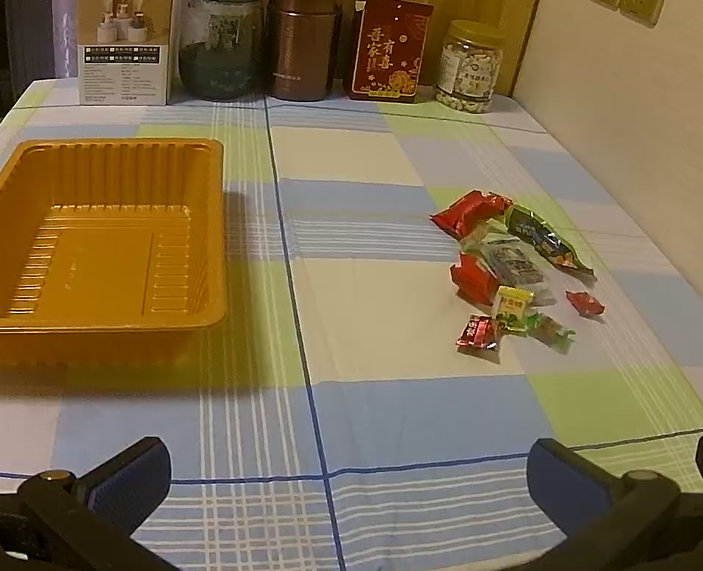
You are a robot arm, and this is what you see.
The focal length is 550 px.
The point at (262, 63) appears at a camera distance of 79.8 cm.
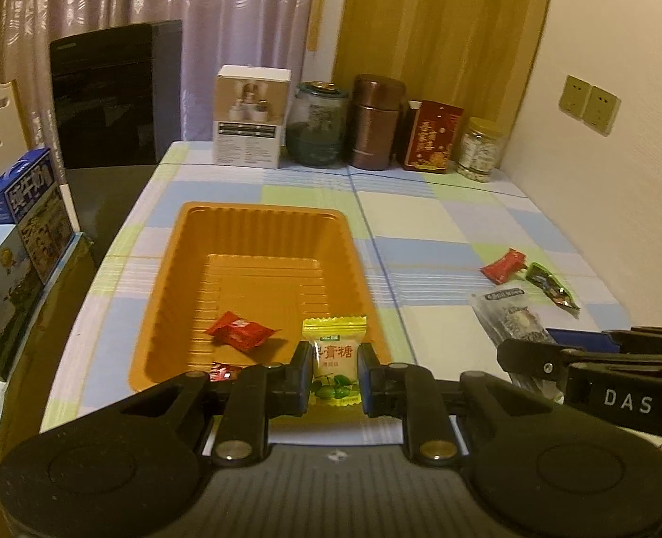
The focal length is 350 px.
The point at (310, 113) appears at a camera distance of 63.8 cm.
